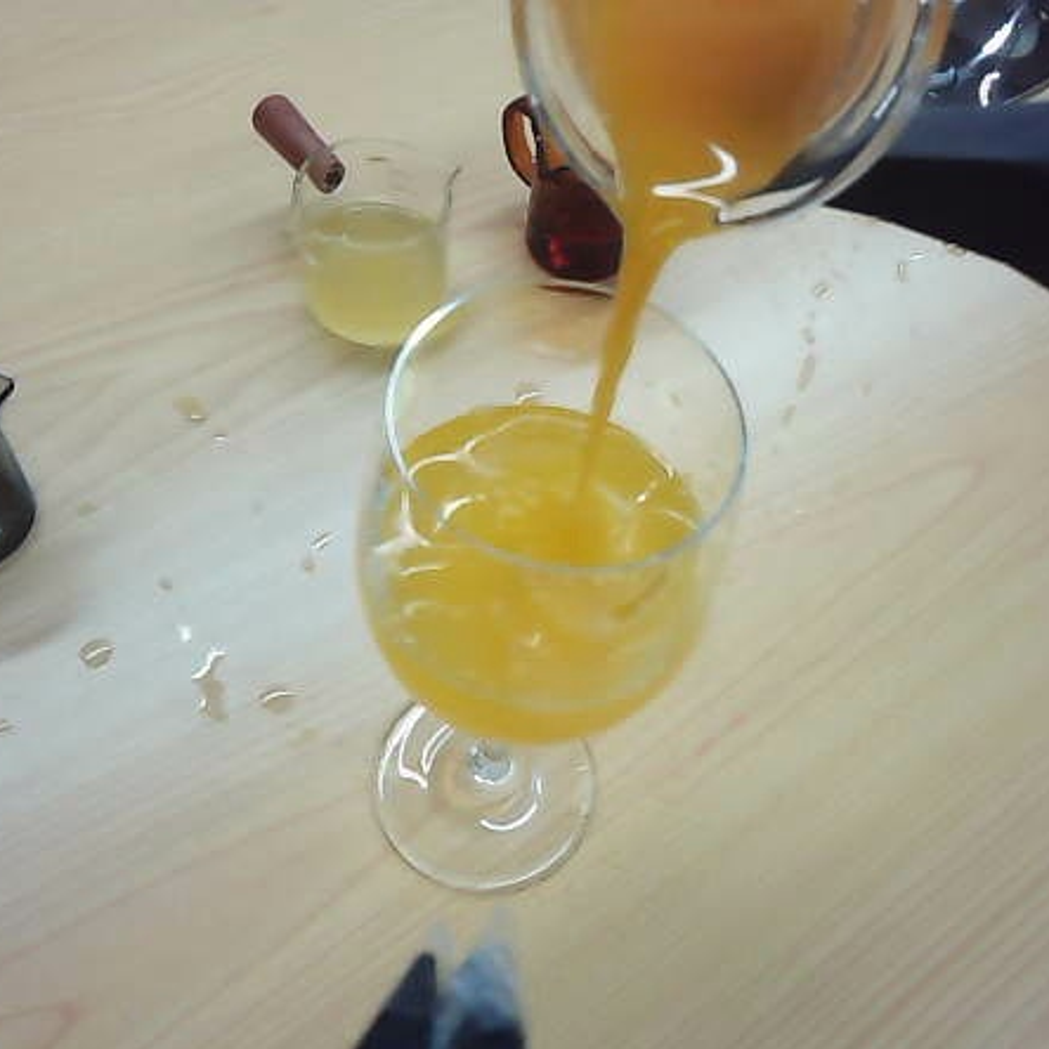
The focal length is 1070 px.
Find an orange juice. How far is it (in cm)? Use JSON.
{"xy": [523, 603], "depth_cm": 19.6}
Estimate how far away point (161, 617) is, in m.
0.374
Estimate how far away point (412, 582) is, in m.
0.204
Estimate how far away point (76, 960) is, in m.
0.317
